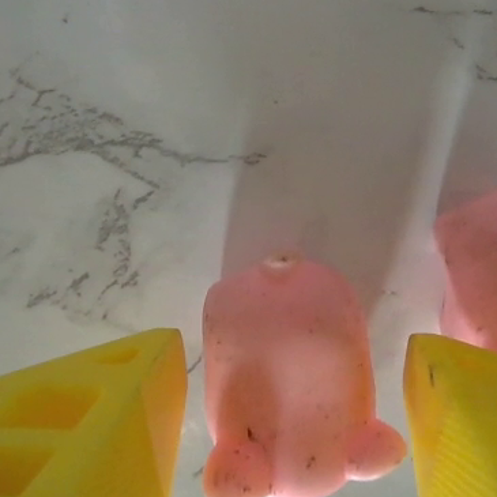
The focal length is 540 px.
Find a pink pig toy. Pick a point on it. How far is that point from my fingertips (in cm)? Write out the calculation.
Where the fingertips would meet: pixel (297, 360), depth ≈ 9.5 cm
Pink pig toy: pixel (283, 372), depth ≈ 8.3 cm
Forward = object depth - fingertip depth = 8.3 - 9.5 = -1.2 cm
Right of the fingertips ≈ -0.2 cm
Down from the fingertips ≈ -0.2 cm
Total distance = √(forward² + right² + down²) = √((-1.2)² + (-0.2)² + (-0.2)²) = 1.2 cm
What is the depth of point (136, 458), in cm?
6.9
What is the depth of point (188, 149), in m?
0.10
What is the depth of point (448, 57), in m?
0.11
